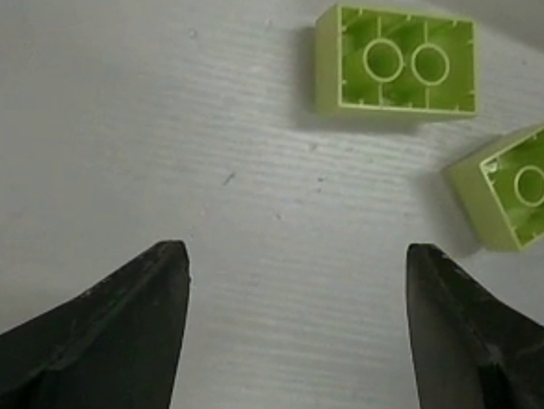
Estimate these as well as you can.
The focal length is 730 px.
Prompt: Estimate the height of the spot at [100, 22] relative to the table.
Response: about 0 mm

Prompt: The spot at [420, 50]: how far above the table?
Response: about 20 mm

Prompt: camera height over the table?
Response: about 217 mm

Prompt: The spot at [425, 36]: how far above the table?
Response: about 21 mm

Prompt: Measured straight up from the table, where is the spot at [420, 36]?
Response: about 21 mm

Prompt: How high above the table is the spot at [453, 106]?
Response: about 21 mm

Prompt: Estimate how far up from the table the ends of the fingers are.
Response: about 74 mm

